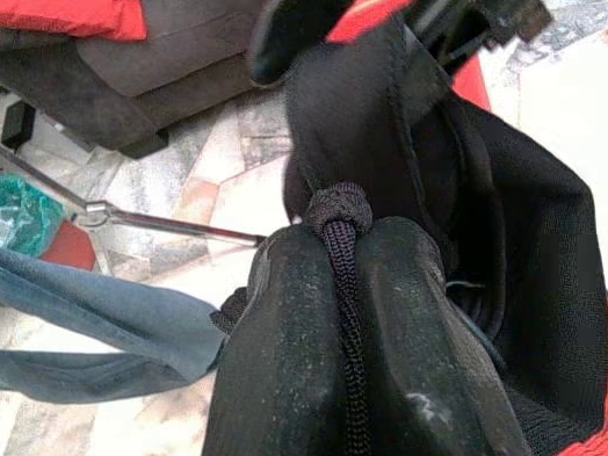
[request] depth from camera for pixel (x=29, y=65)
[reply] 94.1 centimetres
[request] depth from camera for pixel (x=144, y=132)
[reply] 113.3 centimetres
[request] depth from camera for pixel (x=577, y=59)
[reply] 93.4 centimetres
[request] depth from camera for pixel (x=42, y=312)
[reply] 46.2 centimetres
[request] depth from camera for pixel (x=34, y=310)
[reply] 45.3 centimetres
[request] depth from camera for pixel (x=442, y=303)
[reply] 6.5 centimetres
